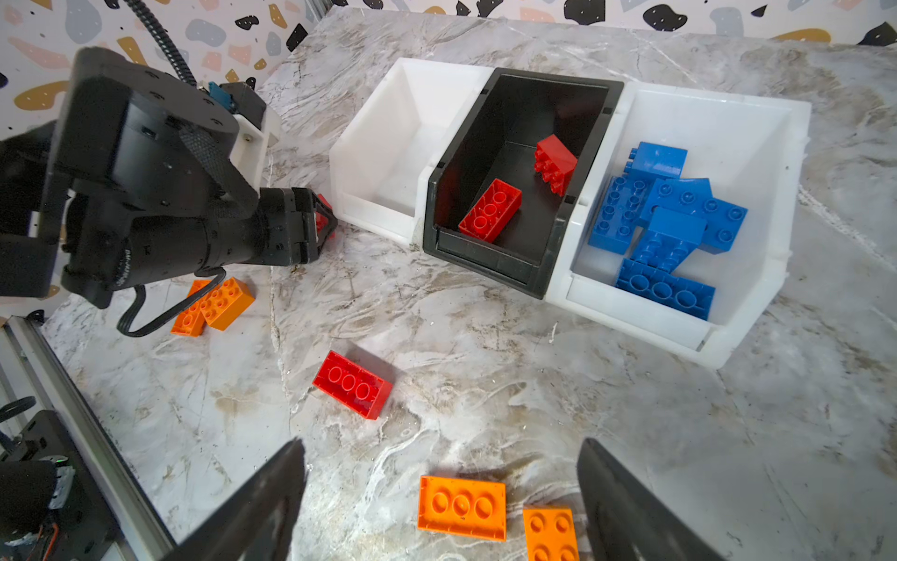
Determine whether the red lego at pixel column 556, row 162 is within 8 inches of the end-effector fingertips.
nope
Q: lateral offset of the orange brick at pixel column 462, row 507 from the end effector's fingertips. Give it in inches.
0.7 to the right
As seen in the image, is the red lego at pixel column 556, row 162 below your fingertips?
nope
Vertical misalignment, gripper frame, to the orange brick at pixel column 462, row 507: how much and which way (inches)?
6.2 down
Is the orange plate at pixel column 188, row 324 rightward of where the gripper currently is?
nope
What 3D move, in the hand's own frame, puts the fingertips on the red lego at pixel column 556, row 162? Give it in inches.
4.5 to the right, 1.7 up and 10.0 forward
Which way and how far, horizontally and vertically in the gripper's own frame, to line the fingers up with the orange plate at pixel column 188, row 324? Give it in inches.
11.4 to the left and 4.8 down
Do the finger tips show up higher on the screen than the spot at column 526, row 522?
yep
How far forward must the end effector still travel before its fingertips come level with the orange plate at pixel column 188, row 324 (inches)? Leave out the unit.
9.6
